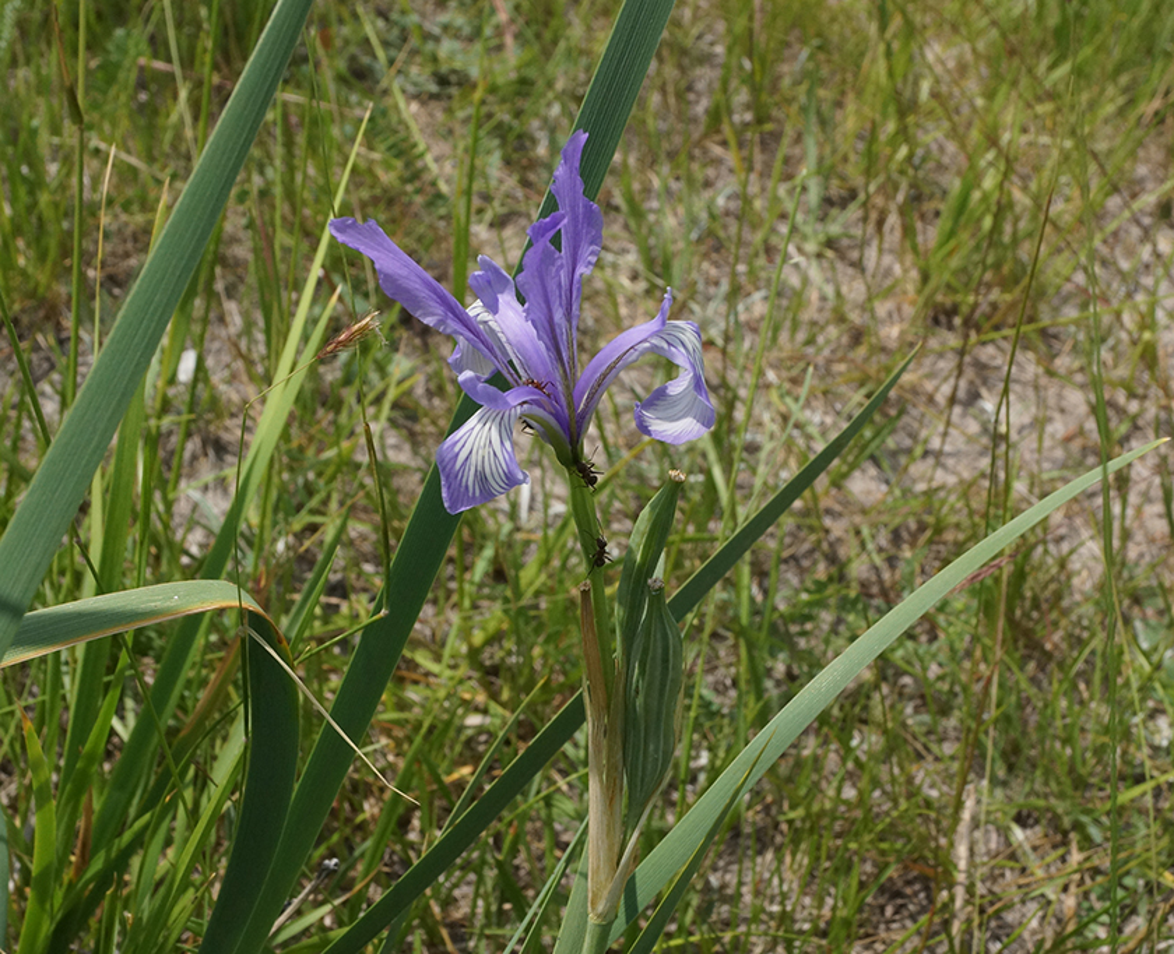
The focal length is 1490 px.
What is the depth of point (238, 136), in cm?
23.2
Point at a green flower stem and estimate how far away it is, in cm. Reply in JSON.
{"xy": [594, 570], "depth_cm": 23.6}
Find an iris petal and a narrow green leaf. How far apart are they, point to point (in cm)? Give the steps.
Iris petal: pixel (576, 228), depth: about 24.2 cm
Narrow green leaf: pixel (826, 692), depth: about 25.4 cm
Gap across the image: about 8.8 cm
Depth gap = 25.4 - 24.2 = 1.2 cm
Total distance = sqrt(gap across the image^2 + depth gap^2) = sqrt(8.8^2 + 1.2^2) = 8.9 cm
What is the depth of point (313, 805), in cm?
26.2
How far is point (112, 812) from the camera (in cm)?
30.0
